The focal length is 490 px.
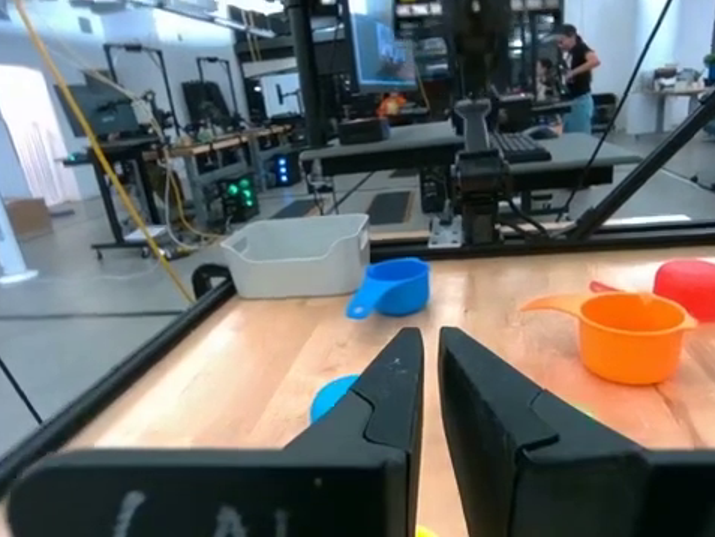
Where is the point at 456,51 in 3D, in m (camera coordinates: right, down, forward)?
(0.112, -0.244, 0.542)

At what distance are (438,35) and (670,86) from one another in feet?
21.206

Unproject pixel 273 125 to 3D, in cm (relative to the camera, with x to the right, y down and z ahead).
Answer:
(-98.4, -169.7, 583.3)

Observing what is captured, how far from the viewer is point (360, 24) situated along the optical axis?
1.070 metres

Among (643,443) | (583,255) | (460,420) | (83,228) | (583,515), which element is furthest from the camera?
(83,228)

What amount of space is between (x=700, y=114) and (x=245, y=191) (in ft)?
16.146

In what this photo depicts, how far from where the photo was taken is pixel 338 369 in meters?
0.476

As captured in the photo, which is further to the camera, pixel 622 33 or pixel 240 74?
pixel 240 74

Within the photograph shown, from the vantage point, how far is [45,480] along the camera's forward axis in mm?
36

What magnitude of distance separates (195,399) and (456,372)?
1.389ft

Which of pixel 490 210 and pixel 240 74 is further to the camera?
pixel 240 74

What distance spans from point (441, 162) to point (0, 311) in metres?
3.645

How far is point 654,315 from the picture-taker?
1.344 ft

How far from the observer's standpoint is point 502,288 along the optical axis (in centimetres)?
61.1

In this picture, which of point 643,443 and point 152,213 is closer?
point 643,443

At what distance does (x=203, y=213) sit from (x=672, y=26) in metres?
5.493

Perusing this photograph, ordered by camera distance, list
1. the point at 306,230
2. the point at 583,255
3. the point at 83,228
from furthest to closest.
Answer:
the point at 83,228
the point at 306,230
the point at 583,255

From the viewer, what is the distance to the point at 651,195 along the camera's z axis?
386.0 cm

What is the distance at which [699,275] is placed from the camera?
46.4 cm

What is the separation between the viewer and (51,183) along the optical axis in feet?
18.720

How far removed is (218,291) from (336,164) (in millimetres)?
577

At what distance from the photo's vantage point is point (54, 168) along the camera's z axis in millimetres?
5705

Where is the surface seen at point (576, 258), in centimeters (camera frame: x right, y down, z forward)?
(31.2, -1.4, 67.4)
